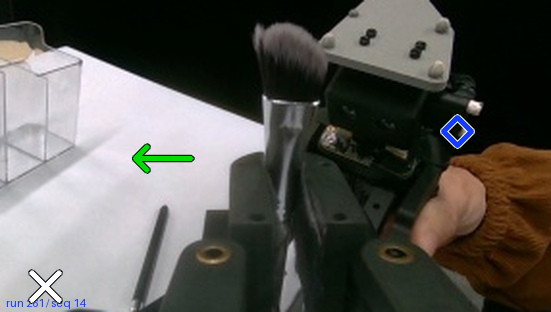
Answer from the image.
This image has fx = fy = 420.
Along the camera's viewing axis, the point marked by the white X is 24.9 cm out.
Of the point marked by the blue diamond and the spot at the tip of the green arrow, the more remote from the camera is the spot at the tip of the green arrow.
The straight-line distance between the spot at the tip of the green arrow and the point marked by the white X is 16.6 cm.
